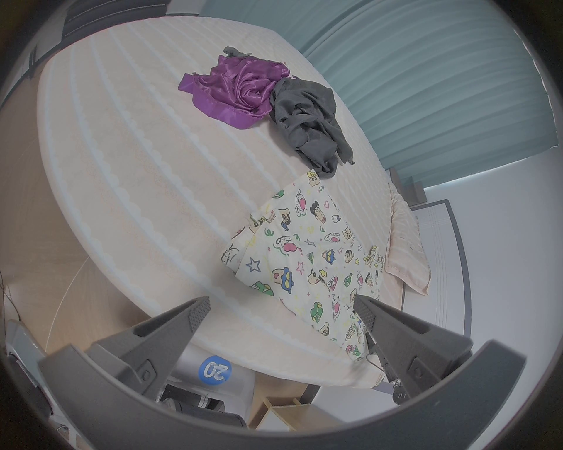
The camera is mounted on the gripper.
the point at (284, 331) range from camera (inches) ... 10.4
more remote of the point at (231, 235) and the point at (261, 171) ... point at (261, 171)
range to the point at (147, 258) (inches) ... 6.4
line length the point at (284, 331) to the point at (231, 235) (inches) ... 8.4
